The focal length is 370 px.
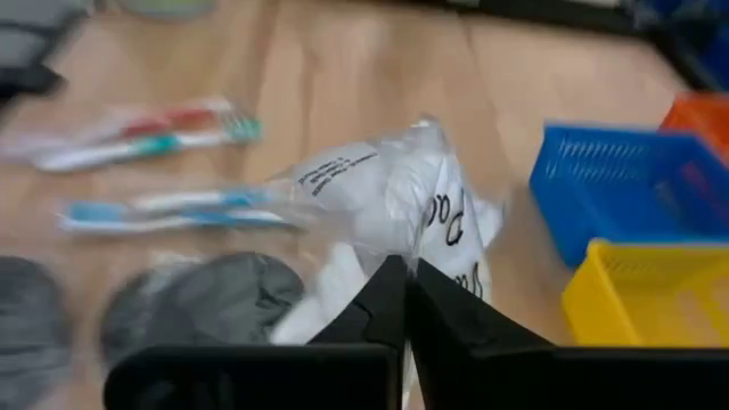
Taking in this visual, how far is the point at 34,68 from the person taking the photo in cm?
30.8

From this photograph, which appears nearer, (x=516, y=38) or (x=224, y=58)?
(x=224, y=58)

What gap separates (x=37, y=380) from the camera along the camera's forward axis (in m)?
0.188

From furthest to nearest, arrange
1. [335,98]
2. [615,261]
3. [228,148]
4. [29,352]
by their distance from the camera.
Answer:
1. [335,98]
2. [228,148]
3. [615,261]
4. [29,352]

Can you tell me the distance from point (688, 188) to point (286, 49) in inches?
15.89

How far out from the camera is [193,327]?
0.214m

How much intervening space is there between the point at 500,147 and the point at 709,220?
0.176m

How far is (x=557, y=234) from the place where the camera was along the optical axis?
293mm

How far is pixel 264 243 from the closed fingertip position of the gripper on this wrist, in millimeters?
167

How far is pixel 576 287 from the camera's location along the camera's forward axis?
244mm

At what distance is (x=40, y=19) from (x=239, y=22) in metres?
0.183

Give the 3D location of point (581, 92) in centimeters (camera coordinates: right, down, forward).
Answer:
(25.7, -13.6, 43.7)

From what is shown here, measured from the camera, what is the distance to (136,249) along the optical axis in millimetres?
237

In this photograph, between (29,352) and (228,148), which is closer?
(29,352)

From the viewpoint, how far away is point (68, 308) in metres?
0.210

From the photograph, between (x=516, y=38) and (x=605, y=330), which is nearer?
(x=605, y=330)

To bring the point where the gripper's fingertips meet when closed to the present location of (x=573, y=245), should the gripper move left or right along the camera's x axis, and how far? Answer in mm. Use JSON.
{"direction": "right", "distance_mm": 144}

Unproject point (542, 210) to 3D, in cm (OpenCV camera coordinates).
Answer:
(15.0, 0.3, 31.3)

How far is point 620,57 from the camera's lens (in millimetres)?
505

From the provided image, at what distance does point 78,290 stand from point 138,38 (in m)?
0.267

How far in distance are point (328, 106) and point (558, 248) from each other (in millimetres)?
235

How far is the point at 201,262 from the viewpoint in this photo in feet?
0.786

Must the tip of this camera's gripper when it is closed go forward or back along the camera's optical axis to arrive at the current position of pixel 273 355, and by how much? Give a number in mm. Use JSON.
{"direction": "back", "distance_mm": 74}

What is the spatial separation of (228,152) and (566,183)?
0.874 feet

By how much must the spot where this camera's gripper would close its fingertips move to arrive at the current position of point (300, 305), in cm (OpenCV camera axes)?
(-5.1, 4.2, 11.5)

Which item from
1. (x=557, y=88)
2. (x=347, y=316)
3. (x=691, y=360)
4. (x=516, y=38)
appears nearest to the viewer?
(x=691, y=360)

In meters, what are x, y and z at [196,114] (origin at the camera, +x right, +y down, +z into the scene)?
(-0.146, -0.079, 0.315)
